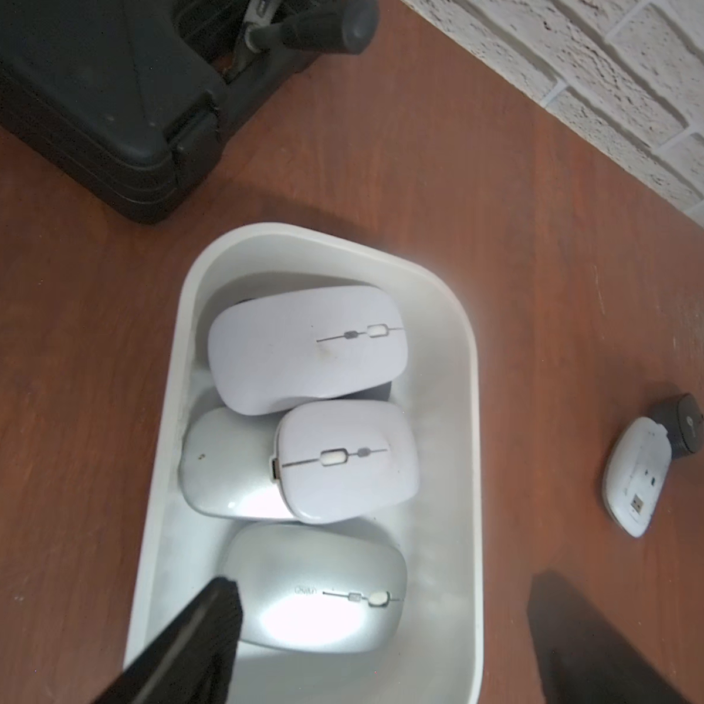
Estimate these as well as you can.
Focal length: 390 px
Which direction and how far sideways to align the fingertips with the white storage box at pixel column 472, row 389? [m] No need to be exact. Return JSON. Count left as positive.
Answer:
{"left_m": -0.05}
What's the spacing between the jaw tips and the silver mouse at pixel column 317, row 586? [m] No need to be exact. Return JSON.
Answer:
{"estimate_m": 0.14}
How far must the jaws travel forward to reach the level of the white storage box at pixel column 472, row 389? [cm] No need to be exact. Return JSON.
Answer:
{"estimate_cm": 14}
